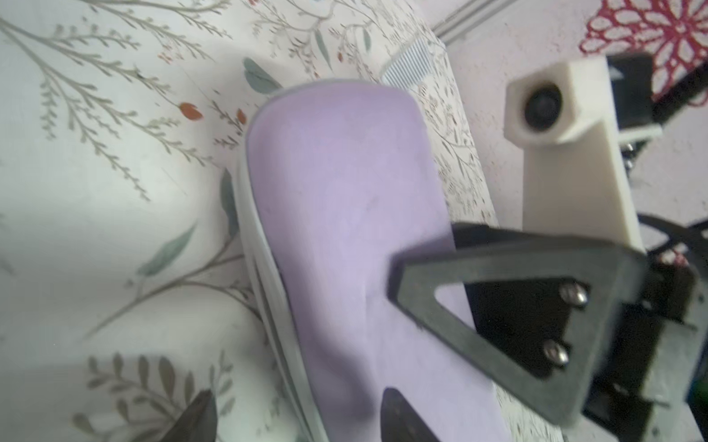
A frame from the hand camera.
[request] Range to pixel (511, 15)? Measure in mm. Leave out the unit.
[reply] 602
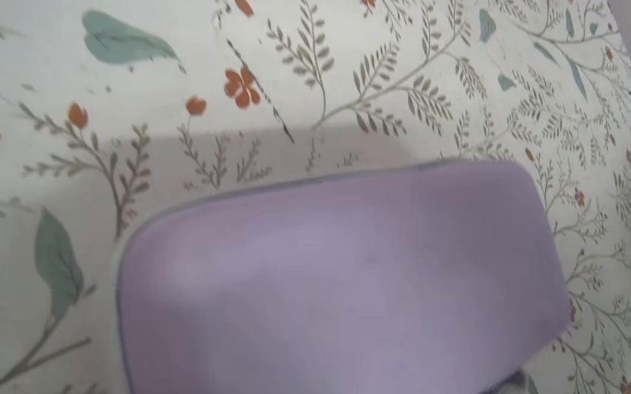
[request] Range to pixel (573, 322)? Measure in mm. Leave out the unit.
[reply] 261
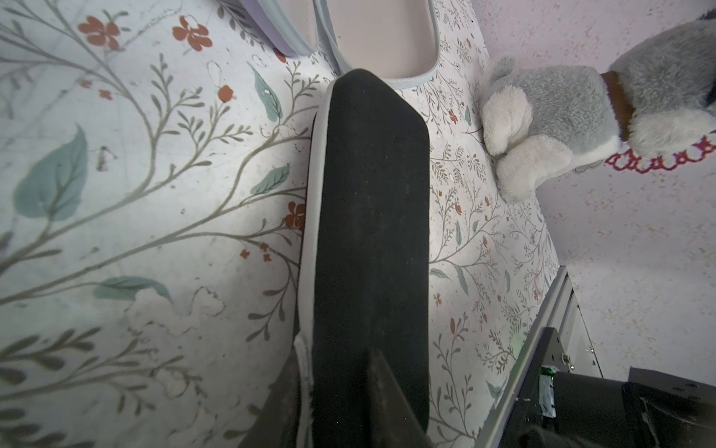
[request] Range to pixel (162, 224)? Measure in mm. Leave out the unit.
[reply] 96
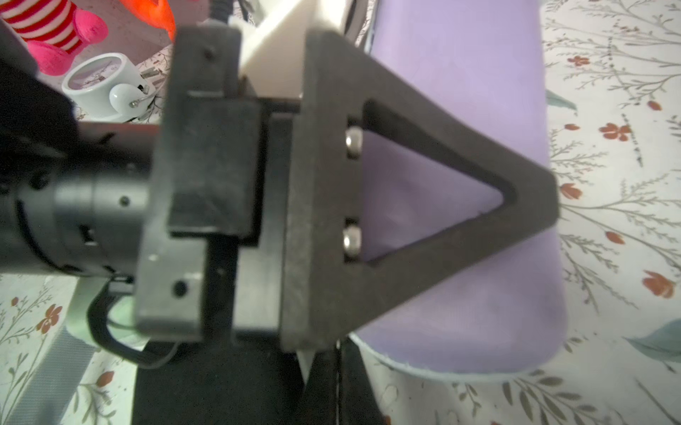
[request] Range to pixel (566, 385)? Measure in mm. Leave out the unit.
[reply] 104
